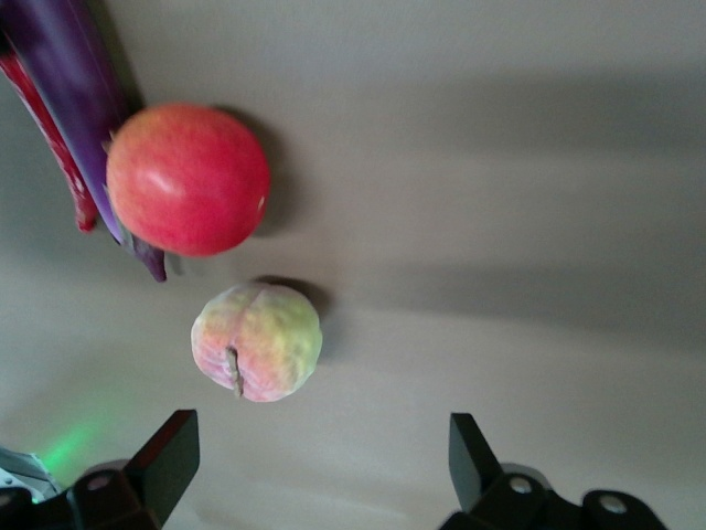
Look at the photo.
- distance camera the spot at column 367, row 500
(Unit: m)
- 0.412 meters.
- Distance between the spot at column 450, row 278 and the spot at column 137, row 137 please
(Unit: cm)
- 18.2 centimeters.
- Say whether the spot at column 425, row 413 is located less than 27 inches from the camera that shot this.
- Yep.
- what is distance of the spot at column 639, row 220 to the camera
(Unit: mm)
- 212 millimeters.
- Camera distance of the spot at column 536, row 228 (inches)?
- 9.0 inches.
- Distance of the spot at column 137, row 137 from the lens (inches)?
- 7.6 inches.
